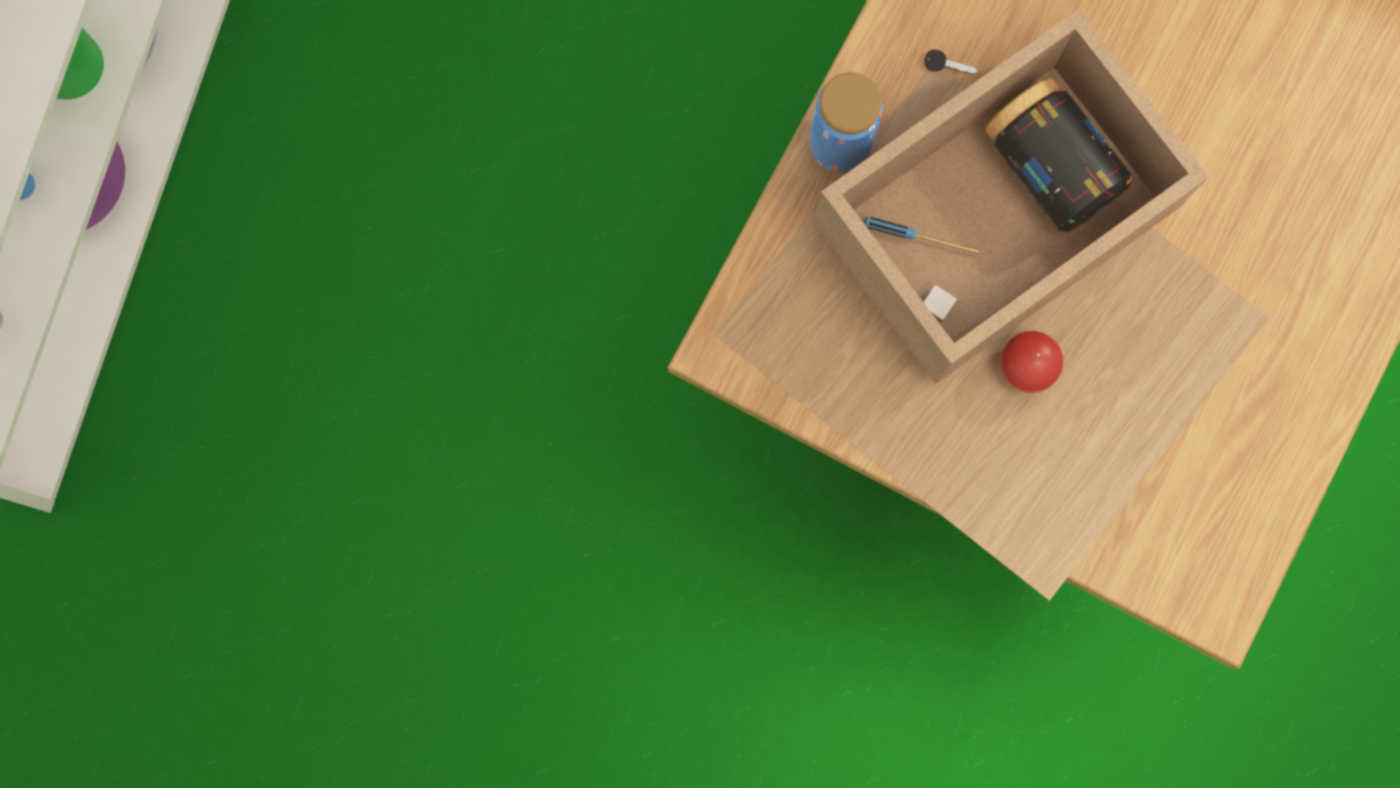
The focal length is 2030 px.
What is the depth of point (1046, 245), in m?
1.996
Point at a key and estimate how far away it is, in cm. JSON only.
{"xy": [942, 62], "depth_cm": 202.4}
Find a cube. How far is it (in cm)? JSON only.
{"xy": [939, 303], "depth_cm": 196.2}
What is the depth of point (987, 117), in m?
2.016
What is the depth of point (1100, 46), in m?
1.905
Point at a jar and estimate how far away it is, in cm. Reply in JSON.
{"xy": [845, 121], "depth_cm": 187.3}
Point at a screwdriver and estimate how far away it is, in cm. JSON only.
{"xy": [904, 232], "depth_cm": 198.6}
